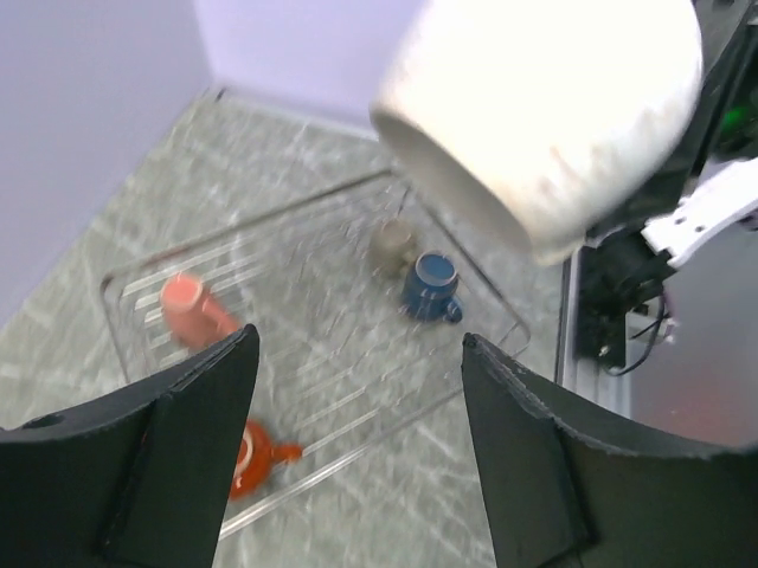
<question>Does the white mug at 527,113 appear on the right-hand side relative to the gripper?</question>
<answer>yes</answer>
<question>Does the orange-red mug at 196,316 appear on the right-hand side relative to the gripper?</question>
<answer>no</answer>
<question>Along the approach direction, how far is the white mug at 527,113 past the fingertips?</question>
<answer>3.6 cm</answer>
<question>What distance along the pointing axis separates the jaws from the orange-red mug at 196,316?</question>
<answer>21.6 cm</answer>
